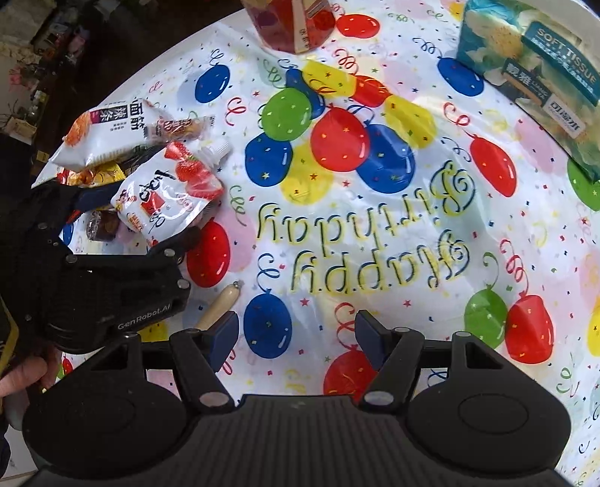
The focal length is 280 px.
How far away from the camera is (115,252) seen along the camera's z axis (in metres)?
0.251

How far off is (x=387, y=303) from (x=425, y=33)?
243 millimetres

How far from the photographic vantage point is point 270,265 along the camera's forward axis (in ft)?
0.641

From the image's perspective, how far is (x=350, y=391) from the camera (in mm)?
166

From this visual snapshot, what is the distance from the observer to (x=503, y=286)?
0.456ft

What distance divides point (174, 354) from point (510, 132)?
0.806ft

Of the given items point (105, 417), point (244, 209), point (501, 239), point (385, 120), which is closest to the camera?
point (105, 417)

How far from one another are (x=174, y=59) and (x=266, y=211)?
26.4 cm

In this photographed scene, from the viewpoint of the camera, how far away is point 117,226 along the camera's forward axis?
10.02 inches

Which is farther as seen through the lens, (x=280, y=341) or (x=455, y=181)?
(x=280, y=341)

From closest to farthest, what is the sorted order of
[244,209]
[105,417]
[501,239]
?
1. [105,417]
2. [501,239]
3. [244,209]

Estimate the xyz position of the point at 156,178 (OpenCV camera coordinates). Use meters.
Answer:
(-0.106, -0.054, 0.188)

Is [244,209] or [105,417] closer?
[105,417]

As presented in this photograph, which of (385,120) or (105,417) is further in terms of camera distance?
(385,120)

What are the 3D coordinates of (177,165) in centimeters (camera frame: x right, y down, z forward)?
(-9.2, -6.5, 19.6)

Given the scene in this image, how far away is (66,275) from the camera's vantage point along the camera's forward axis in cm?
10.7

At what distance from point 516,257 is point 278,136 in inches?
7.57

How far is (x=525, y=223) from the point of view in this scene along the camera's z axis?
14.4 centimetres

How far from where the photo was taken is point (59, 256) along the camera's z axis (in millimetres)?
112

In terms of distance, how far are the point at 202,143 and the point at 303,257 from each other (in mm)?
142

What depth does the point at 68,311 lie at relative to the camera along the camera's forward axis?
96 mm

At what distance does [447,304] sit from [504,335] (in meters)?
0.048

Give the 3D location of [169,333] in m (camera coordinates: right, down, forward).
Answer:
(-0.110, 0.072, 0.217)
